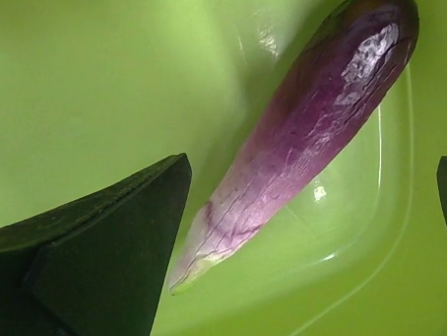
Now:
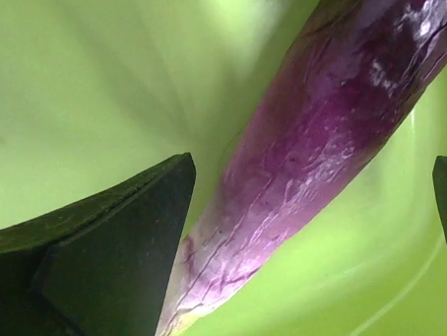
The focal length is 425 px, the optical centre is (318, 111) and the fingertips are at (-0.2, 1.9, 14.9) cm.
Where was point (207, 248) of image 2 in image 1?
[224, 205]
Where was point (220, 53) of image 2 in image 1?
[240, 70]
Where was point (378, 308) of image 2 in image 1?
[352, 288]
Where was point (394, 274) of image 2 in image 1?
[367, 259]
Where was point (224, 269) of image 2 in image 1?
[236, 222]
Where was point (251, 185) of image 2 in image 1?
[261, 153]
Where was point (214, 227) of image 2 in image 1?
[231, 186]
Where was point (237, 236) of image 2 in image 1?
[248, 193]
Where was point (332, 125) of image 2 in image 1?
[322, 107]
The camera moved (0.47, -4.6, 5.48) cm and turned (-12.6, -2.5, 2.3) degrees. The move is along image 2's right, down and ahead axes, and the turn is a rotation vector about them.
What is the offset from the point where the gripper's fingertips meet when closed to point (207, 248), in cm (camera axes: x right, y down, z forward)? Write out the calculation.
In image 1: (224, 205)
Lens distortion: small
Corrected for the turn = (224, 205) rotated by (12.6, 2.5, -2.3) degrees = (247, 113)
Shift in y = 113 - 248 = -135 px
Pixels from centre = 113 - 111 = 2 px
Depth = (focal length × move down - pixels from centre × move ahead) / shift = (425 × (-4.6) - 2 × 5.48) / (-135) = (-1955 - 10.96) / (-135) = -1965.96 / (-135) = 14.6 cm
Right of the camera = (x - centre x) × depth / focal length = (207 - 318) × 14.6 / 425 = -3.8 cm
Down from the camera = (y - centre y) × depth / focal length = (248 - 111) × 14.6 / 425 = 4.7 cm
Offset = (right, down, depth) - fingertips = (-3.8, 4.7, 14.6) - (-0.2, 1.9, 14.9) = (-3.6, 2.8, -0.3) cm
Between the fingers? maybe
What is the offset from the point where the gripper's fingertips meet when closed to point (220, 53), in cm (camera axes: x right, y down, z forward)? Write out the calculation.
In image 1: (240, 70)
Lens distortion: small
Corrected for the turn = (240, 70) rotated by (12.6, 2.5, -2.3) degrees = (252, -24)
Shift in y = -24 - 53 = -77 px
Pixels from centre = -24 - 111 = -135 px
Depth = (focal length × move down - pixels from centre × move ahead) / shift = (425 × (-4.6) - (-135) × 5.48) / (-77) = (-1955 - (-739.8)) / (-77) = -1215.2 / (-77) = 15.8 cm
Right of the camera = (x - centre x) × depth / focal length = (220 - 318) × 15.8 / 425 = -3.6 cm
Down from the camera = (y - centre y) × depth / focal length = (53 - 111) × 15.8 / 425 = -2.2 cm
Offset = (right, down, depth) - fingertips = (-3.6, -2.2, 15.8) - (-0.2, 1.9, 14.9) = (-3.4, -4.1, 0.9) cm
Between the fingers? no
